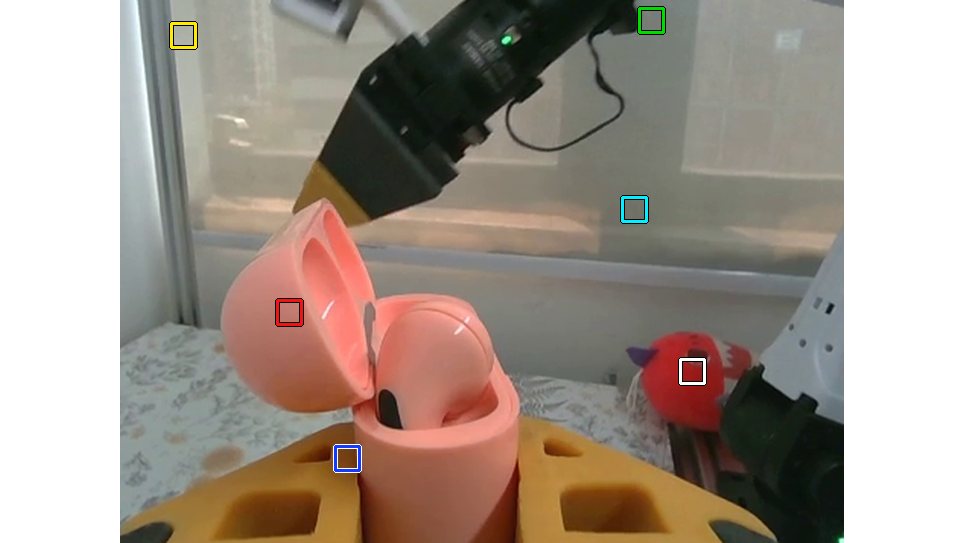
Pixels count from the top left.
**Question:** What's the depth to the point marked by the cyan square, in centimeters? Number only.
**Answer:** 80.0

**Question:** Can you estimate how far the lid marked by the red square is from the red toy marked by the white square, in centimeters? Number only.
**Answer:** 61.5

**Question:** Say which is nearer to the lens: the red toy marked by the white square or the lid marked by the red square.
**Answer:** lid

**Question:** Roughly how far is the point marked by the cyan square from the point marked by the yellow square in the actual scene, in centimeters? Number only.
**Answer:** 67.8

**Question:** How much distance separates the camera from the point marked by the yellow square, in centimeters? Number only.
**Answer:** 80.3

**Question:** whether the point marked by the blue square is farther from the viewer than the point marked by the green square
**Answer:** no

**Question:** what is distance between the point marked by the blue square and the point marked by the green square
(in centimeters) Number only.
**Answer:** 75.4

